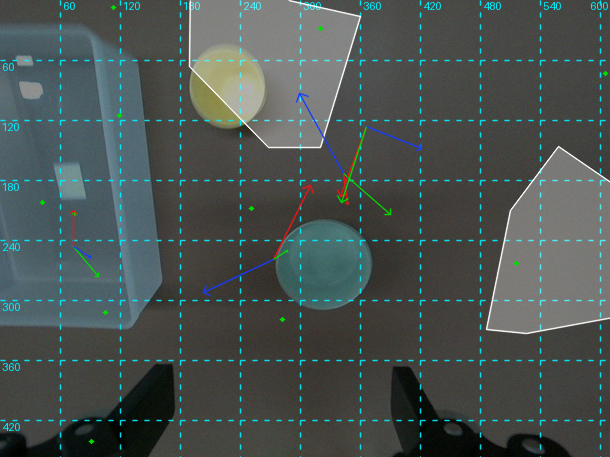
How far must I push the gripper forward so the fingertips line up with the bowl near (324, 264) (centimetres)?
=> about 34.6 centimeters
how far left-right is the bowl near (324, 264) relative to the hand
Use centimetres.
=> 3.3 centimeters to the right
